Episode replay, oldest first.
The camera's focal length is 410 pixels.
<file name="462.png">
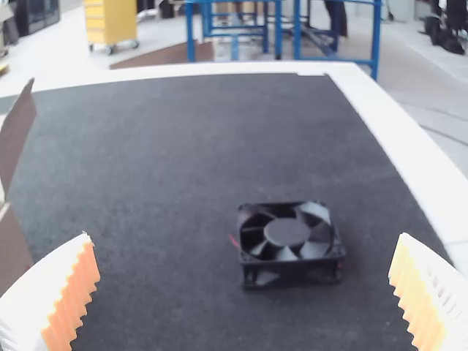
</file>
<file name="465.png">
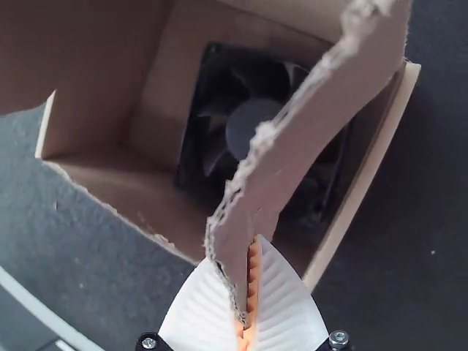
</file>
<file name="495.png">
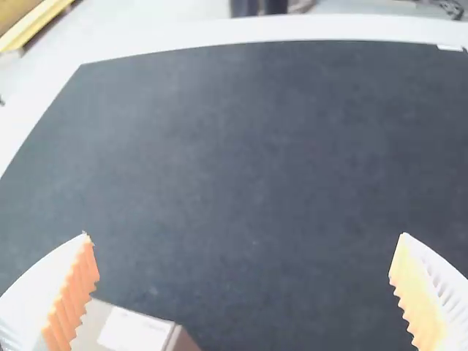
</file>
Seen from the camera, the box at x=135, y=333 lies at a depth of 33.7 centimetres.
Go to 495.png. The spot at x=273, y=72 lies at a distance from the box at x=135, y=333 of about 59.2 centimetres.
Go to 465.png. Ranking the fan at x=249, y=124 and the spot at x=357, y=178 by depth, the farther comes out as the fan at x=249, y=124.
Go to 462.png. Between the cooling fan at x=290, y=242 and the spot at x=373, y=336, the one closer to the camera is the spot at x=373, y=336.
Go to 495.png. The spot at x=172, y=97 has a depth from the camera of 78.1 centimetres.
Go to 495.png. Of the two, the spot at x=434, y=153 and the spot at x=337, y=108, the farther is the spot at x=337, y=108.
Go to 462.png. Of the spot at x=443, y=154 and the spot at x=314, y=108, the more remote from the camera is the spot at x=314, y=108.
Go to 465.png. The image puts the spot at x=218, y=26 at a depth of 25.6 centimetres.
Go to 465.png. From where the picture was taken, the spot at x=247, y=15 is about 24.8 centimetres away.
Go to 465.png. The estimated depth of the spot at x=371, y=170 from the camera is 15.6 centimetres.
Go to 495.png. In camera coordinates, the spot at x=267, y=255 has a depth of 49.9 centimetres.
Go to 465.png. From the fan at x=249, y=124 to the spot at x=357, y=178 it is 9.4 centimetres.
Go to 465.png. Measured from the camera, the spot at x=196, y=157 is 25.7 centimetres away.
